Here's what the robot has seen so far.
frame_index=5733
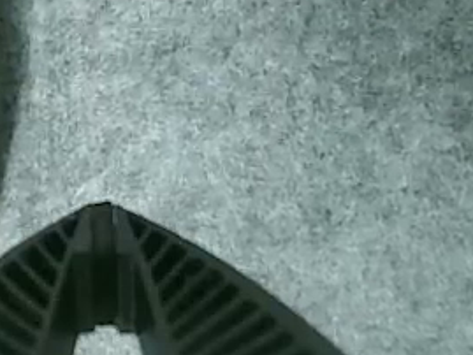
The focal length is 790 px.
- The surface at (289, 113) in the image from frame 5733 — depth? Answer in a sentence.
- The surface at (289, 113) in the image from frame 5733 appears at a camera distance of 0.230 m.
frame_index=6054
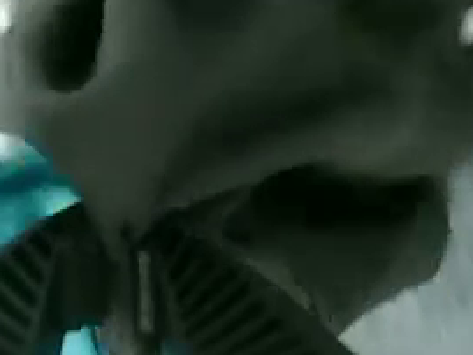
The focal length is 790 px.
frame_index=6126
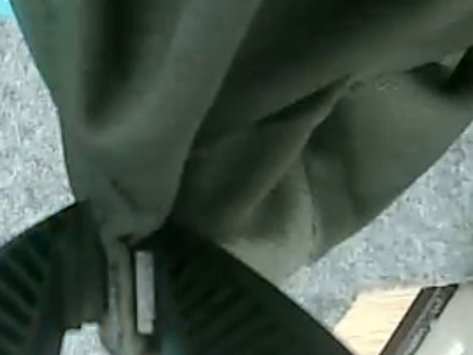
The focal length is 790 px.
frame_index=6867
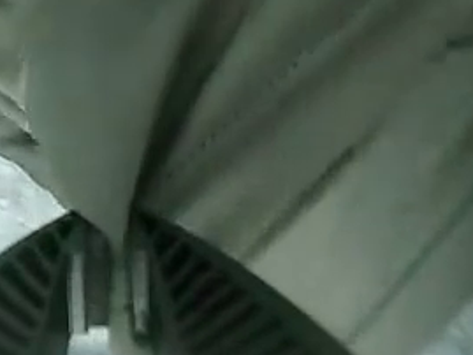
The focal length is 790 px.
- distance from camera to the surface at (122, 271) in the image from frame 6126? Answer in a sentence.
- The camera is separated from the surface at (122, 271) in the image from frame 6126 by 0.126 m.
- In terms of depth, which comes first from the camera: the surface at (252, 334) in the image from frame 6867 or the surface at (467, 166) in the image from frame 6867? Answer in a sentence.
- Looking at the surface at (252, 334) in the image from frame 6867 and the surface at (467, 166) in the image from frame 6867, the camera sits closer to the surface at (252, 334) in the image from frame 6867.
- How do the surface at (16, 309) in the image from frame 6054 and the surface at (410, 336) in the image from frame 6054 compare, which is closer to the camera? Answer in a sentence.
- Between the surface at (16, 309) in the image from frame 6054 and the surface at (410, 336) in the image from frame 6054, the one that comes first in depth is the surface at (16, 309) in the image from frame 6054.
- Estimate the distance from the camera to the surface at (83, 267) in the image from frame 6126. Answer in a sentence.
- From where the picture was taken, the surface at (83, 267) in the image from frame 6126 is about 0.122 m away.
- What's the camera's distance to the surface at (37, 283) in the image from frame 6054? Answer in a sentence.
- The surface at (37, 283) in the image from frame 6054 has a depth from the camera of 0.110 m.
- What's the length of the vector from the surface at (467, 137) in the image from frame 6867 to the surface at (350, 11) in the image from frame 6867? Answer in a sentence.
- The vector from the surface at (467, 137) in the image from frame 6867 to the surface at (350, 11) in the image from frame 6867 has a length of 0.047 m.
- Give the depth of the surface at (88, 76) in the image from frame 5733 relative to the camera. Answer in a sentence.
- The z-distance from the camera to the surface at (88, 76) in the image from frame 5733 is 0.230 m.
